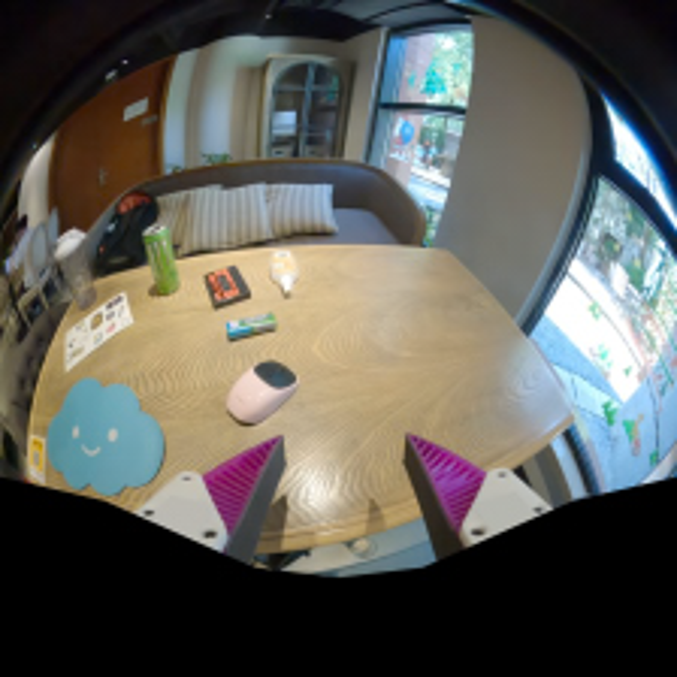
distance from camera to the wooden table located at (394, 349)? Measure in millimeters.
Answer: 439mm
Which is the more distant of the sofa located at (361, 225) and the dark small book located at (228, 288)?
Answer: the sofa
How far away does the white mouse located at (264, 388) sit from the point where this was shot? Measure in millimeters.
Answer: 321mm
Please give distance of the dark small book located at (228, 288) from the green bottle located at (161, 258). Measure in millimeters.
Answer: 161mm
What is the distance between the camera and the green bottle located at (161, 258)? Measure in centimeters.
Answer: 42.1cm
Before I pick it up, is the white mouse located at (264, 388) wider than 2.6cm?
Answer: yes
